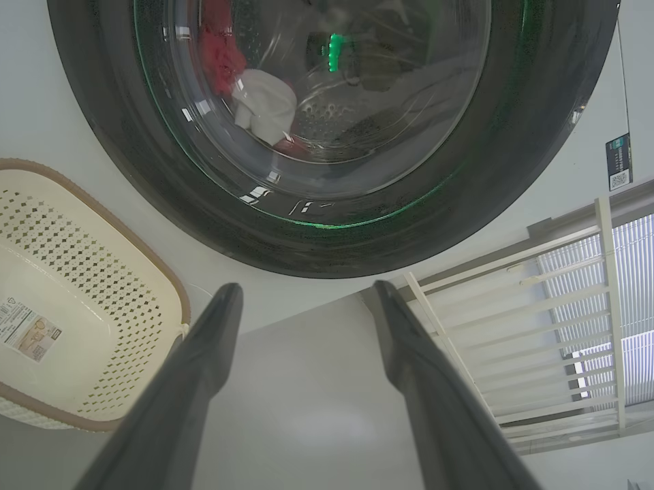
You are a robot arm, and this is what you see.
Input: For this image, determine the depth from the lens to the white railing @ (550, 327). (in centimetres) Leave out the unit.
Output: 184.1
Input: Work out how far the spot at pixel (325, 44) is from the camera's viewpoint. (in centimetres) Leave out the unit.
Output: 41.2
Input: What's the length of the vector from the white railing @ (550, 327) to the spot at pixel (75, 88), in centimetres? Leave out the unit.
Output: 220.9
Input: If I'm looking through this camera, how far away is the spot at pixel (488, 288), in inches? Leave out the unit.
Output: 69.2
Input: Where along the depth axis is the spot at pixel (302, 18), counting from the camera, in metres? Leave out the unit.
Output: 0.398
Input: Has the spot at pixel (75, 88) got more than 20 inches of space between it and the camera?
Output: No.
